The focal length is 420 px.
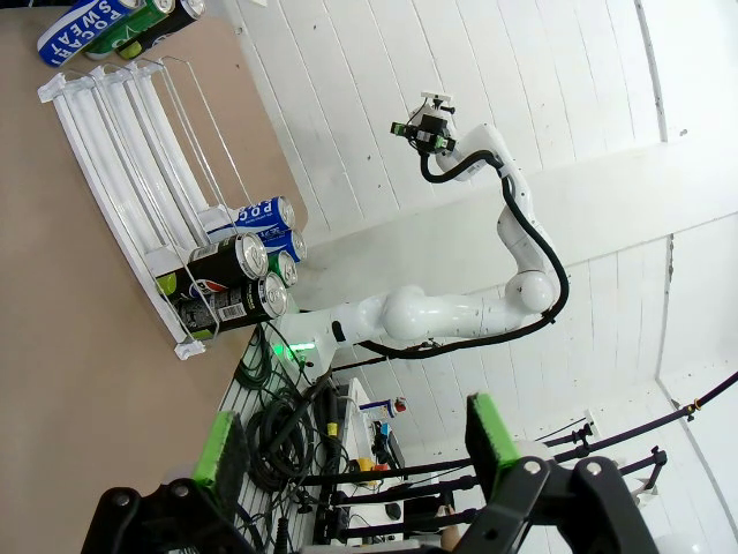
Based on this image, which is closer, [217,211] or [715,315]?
[217,211]

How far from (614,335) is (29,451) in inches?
108.64

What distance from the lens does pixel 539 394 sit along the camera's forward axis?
8.309 ft

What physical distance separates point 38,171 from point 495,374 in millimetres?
2534

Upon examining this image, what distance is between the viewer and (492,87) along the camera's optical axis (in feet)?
5.737

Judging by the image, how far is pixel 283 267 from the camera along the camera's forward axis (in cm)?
54.1

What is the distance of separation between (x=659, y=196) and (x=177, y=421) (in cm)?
233.4

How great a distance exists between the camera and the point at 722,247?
1942mm

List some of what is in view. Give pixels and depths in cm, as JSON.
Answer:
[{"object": "rack", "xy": [117, 128], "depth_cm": 44.3}]

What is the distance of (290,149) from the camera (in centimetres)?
195.7

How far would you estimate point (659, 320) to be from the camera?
2222 millimetres

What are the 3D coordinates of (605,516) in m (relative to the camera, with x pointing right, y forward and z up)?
(0.055, 0.074, -0.054)

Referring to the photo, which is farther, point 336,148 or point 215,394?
point 336,148

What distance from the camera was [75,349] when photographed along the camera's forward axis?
336mm

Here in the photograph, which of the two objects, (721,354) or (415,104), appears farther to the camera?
(721,354)

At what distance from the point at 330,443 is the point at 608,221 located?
173.9 centimetres

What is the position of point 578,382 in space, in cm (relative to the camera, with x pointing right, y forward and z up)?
(141.1, 247.1, -68.1)

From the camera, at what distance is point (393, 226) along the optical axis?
6.760 feet
